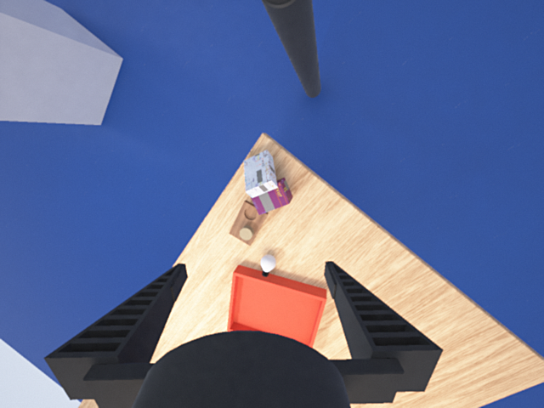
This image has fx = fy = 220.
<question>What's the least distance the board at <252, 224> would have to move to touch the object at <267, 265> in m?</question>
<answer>0.041</answer>
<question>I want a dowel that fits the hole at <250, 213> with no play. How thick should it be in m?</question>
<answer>0.031</answer>
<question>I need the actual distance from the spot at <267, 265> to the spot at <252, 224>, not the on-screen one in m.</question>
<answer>0.102</answer>
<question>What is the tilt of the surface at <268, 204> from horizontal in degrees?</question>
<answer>0</answer>
